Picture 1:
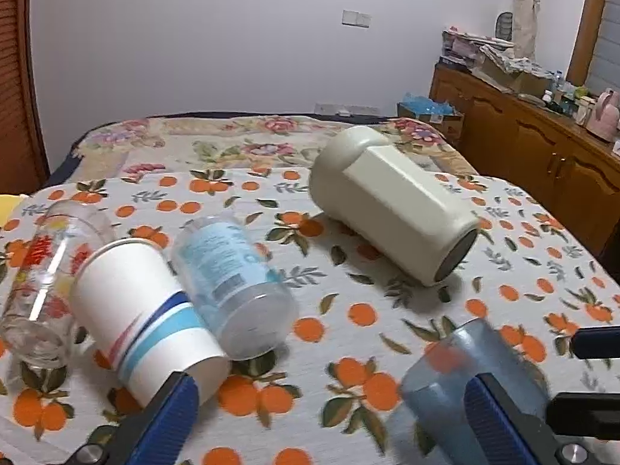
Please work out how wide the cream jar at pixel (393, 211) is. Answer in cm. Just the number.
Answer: 7.5
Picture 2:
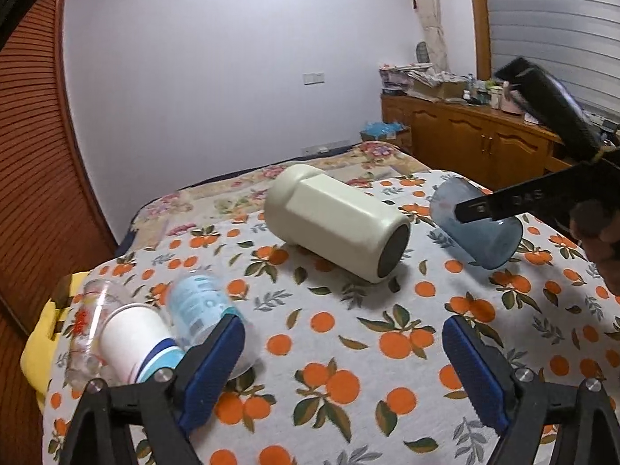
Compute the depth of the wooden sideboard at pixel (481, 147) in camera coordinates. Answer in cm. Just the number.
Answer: 138.8
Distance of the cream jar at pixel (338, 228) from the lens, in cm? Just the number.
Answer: 23.5
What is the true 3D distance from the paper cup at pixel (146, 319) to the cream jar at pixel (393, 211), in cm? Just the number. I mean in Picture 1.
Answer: 18.7
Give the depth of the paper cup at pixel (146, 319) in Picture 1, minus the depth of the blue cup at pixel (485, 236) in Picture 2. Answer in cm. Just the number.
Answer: -7.9
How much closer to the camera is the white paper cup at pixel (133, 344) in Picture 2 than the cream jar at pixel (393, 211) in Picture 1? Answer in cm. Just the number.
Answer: 13.3
